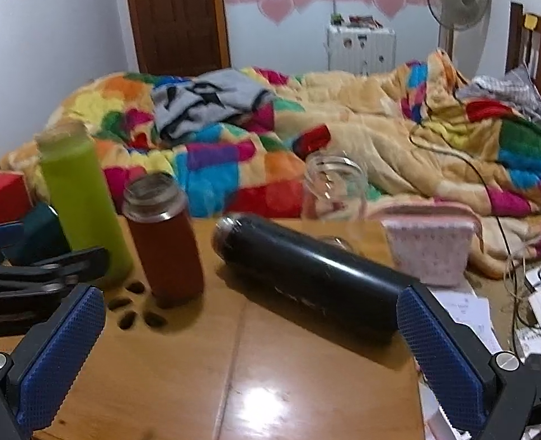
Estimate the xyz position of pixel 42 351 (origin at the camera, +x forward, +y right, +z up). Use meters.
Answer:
(0.073, -0.060, -0.037)

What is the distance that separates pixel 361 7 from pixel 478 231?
188.3cm

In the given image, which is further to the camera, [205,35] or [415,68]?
[205,35]

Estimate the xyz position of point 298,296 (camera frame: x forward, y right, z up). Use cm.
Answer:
(31.3, 2.6, -7.1)

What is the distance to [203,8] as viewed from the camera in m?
2.368

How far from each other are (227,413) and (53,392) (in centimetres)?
20.6

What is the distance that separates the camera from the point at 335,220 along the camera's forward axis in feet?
1.136

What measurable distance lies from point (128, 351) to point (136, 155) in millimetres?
494

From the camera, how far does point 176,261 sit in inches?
12.44

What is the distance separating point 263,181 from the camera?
25.31 inches

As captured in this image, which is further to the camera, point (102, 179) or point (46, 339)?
point (102, 179)

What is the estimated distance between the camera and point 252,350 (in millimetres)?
297

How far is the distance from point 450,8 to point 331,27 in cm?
65.5

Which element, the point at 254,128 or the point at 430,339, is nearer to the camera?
the point at 430,339

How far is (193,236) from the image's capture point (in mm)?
326

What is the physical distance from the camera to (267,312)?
1.096 feet

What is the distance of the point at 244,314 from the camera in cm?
33.2

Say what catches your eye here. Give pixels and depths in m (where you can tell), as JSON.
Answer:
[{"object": "pink box", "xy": [431, 244], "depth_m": 0.521}, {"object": "clear glass jar", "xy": [333, 185]}, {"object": "colourful blanket", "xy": [312, 144], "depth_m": 0.722}]
